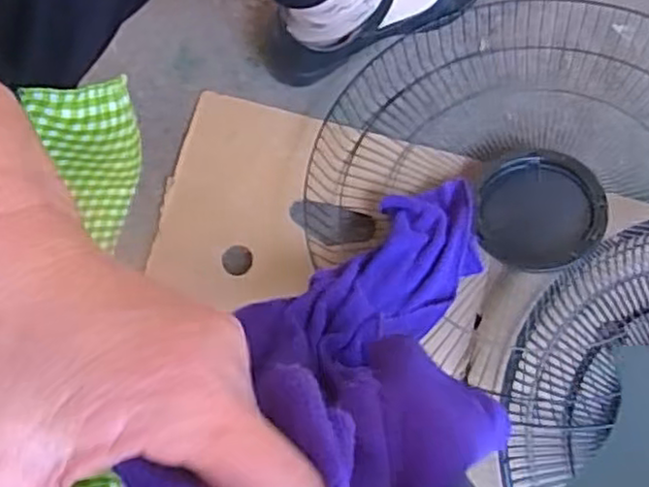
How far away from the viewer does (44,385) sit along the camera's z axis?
0.17 m

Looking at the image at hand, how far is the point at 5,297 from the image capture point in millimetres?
178

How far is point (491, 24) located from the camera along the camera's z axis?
0.69 meters

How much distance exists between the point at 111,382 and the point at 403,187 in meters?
0.52

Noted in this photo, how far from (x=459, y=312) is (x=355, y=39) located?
26.2cm

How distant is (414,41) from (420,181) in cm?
15.0

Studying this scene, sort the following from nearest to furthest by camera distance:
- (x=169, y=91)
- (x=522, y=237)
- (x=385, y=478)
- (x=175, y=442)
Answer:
(x=175, y=442), (x=385, y=478), (x=522, y=237), (x=169, y=91)

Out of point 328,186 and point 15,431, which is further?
point 328,186

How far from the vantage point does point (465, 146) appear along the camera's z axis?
68.7 centimetres

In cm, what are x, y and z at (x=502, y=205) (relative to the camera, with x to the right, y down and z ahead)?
(16.5, -3.6, 63.9)

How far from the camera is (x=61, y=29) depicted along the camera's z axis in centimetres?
33.2

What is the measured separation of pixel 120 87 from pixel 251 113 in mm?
261

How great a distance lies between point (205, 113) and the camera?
0.67m

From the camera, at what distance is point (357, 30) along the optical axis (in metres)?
0.62

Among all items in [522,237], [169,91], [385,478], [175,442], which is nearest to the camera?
[175,442]

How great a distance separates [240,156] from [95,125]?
0.28 meters

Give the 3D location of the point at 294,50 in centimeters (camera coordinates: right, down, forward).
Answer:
(-2.7, -17.5, 63.4)

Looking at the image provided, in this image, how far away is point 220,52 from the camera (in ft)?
2.27

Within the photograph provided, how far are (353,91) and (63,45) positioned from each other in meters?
0.38

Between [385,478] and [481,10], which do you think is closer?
[385,478]

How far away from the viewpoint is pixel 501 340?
63.8cm

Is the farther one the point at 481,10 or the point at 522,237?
the point at 481,10

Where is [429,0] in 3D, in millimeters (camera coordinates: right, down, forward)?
(99, -230, 654)
